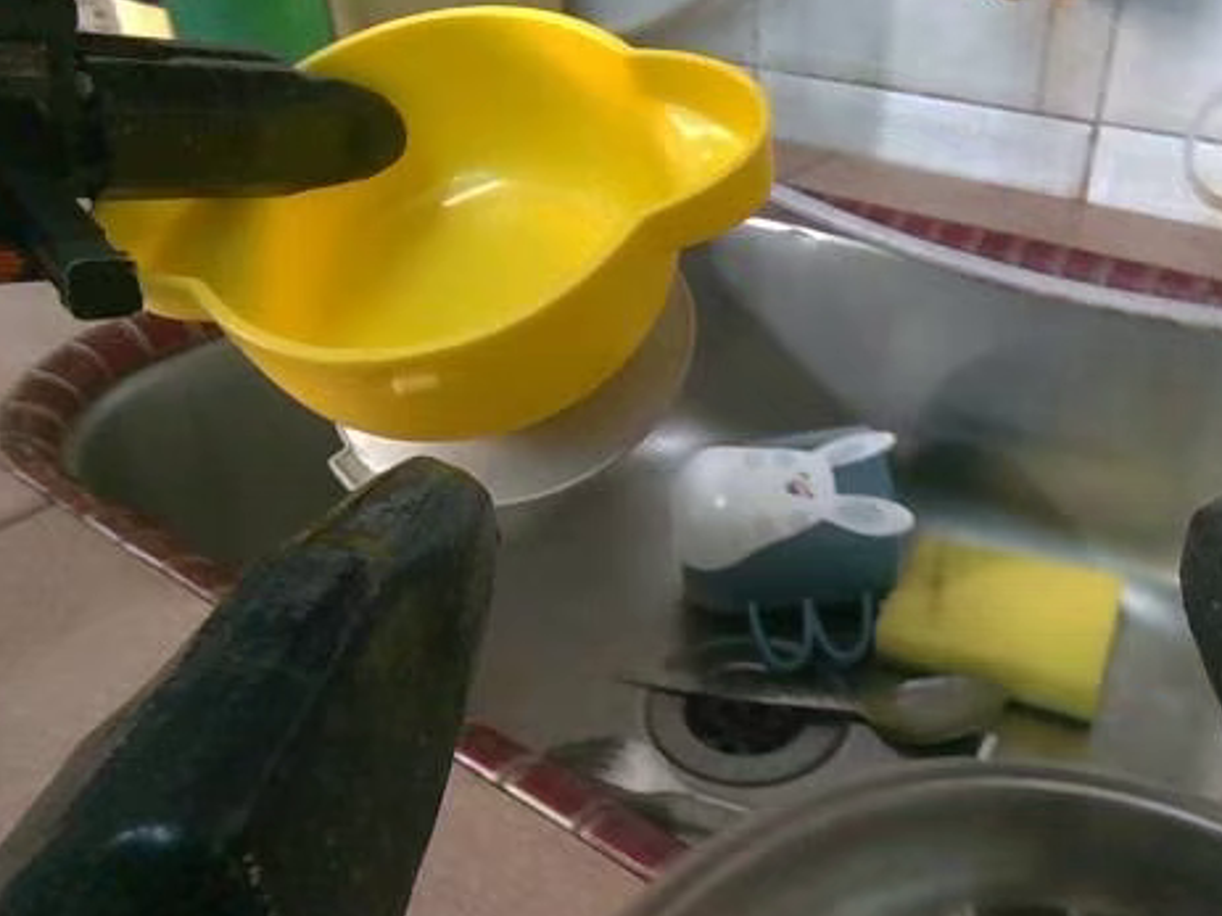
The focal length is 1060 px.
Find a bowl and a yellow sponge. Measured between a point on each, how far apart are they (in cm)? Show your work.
Bowl: pixel (452, 294), depth ≈ 27.2 cm
Yellow sponge: pixel (1017, 619), depth ≈ 45.6 cm
Difference across the image ≈ 22.1 cm
Depth difference = 45.6 - 27.2 = 18.4 cm
Total distance = √(difference across the image² + depth difference²) = √(22.1² + 18.4²) = 28.8 cm
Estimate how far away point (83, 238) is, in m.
0.192
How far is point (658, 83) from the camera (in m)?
0.254
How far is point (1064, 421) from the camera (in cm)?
46.9
